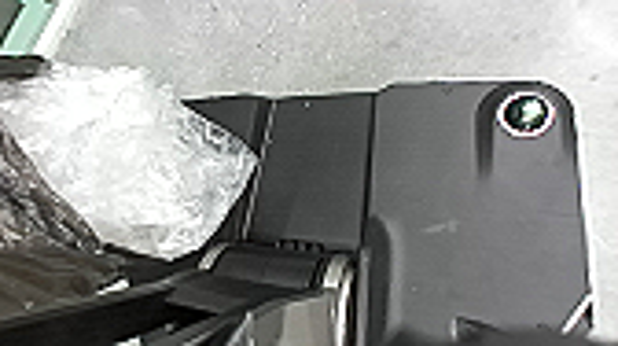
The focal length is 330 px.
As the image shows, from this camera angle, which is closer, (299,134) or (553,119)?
(553,119)

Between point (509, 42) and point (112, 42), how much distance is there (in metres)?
1.08

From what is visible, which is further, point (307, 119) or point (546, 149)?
point (307, 119)

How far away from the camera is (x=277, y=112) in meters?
0.51

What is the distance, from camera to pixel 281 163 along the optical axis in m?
0.48

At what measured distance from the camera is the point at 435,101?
0.41 m

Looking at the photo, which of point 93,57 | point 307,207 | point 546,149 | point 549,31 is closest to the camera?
point 546,149

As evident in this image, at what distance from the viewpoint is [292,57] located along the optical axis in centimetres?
81.5

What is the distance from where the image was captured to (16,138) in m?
0.27

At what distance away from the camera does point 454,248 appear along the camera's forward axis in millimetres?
368

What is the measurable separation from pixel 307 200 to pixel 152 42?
81.6 centimetres

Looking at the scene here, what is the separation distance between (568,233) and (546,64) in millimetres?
431

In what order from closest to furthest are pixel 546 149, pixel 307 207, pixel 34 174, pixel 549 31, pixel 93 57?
pixel 34 174
pixel 546 149
pixel 307 207
pixel 549 31
pixel 93 57

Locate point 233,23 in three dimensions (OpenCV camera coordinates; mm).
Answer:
(-200, -401, 891)

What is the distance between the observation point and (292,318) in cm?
27.0

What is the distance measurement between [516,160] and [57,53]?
1.36 m

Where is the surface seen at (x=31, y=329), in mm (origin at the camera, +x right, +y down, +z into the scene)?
(-158, 90, 189)

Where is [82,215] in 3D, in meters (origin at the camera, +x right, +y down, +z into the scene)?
(-0.195, 0.037, 0.287)

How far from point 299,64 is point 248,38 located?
174mm

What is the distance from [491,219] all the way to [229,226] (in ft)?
1.12

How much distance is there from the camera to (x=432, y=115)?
1.322ft

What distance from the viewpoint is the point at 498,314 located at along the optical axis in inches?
13.58

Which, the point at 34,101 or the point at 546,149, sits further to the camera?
the point at 546,149
